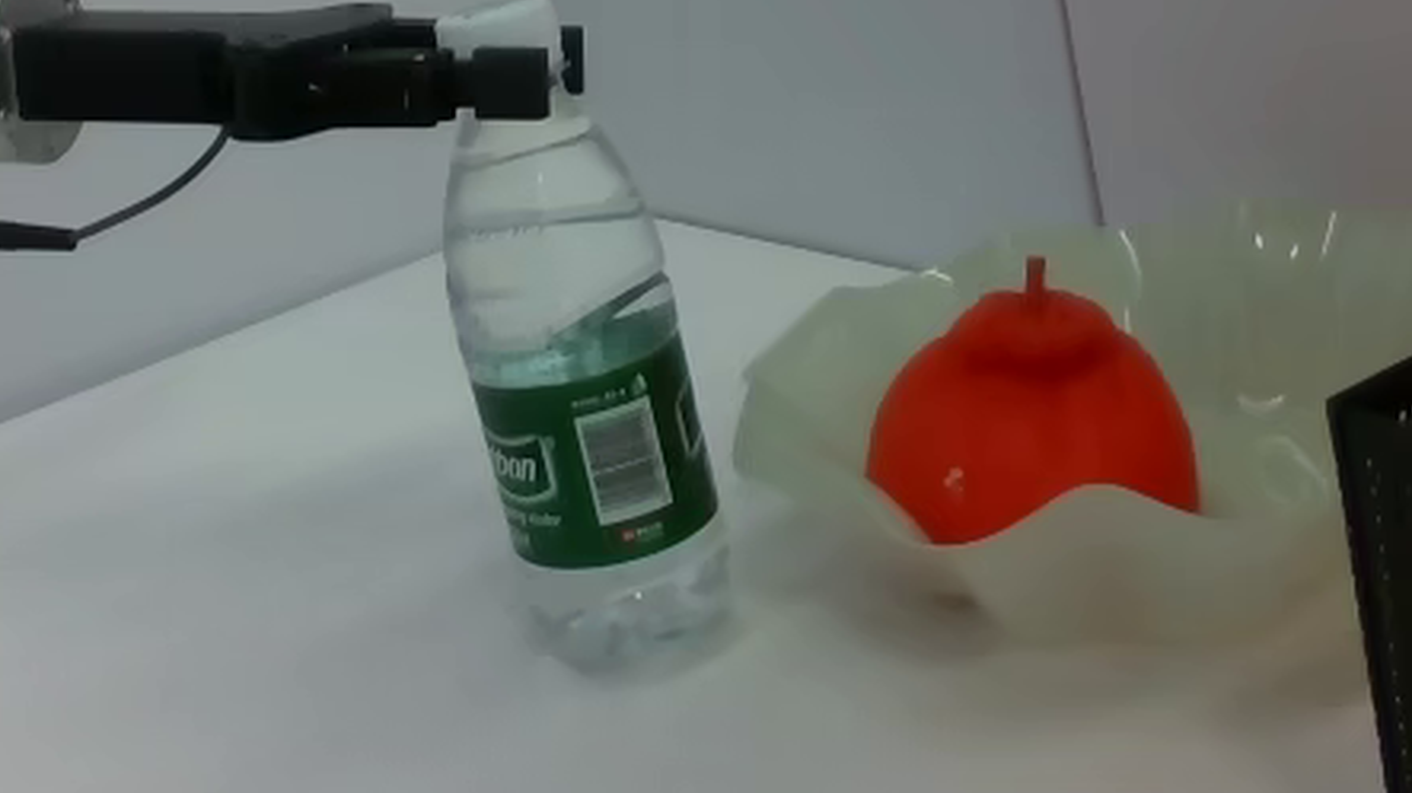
Prompt: I'm wondering whether the bottle is less wide than 4 cm. Return a boolean.
Response: false

Prompt: From the camera's point of view, which is nearer: the fruit plate or the bottle?
Response: bottle

Prompt: Now find how far the bottle at (556,256) is from the fruit plate at (1263,310). (Unit: cm) Just the number.
Response: 23.3

Prompt: If you measured the bottle with a tape, what would you get along its longest side, in cm? Just the number.
Response: 15.6

